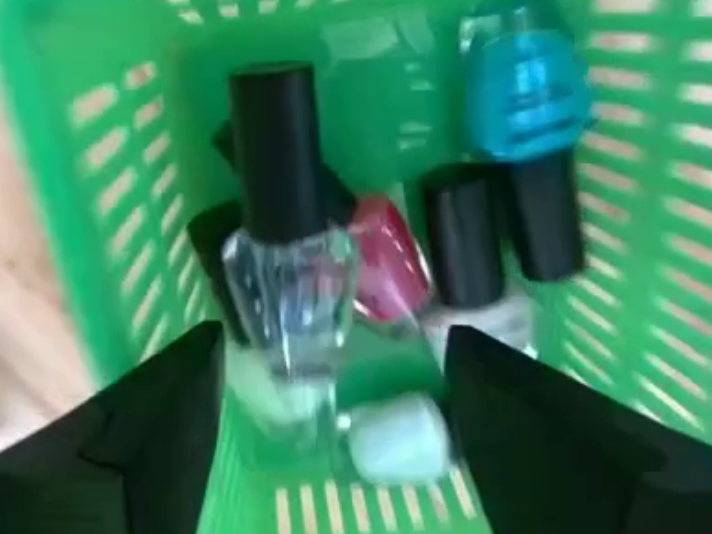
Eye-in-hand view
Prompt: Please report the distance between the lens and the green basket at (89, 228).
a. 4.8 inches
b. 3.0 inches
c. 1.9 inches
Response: b. 3.0 inches

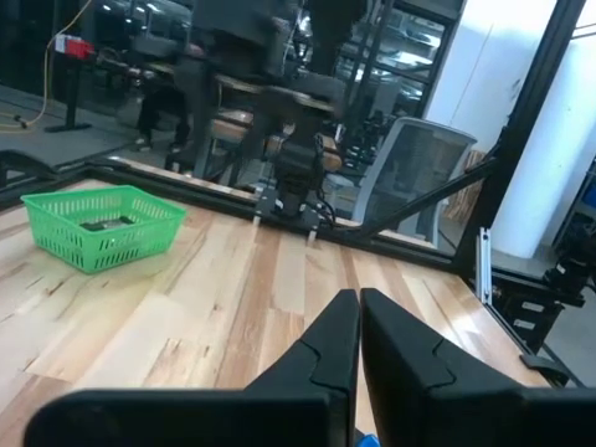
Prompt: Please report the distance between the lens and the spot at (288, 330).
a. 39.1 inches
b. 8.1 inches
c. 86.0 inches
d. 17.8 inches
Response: d. 17.8 inches

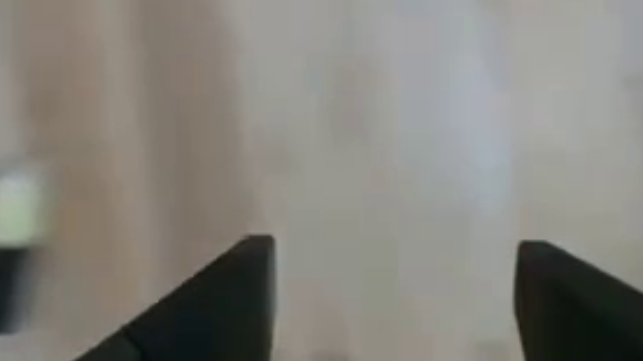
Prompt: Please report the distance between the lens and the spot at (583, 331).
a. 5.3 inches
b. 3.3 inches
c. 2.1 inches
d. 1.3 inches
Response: b. 3.3 inches

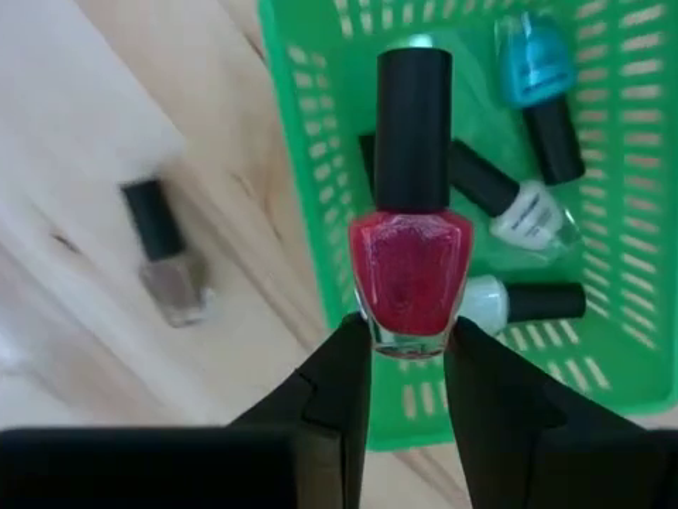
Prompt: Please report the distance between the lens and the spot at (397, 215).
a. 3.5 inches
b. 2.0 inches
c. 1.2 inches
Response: a. 3.5 inches

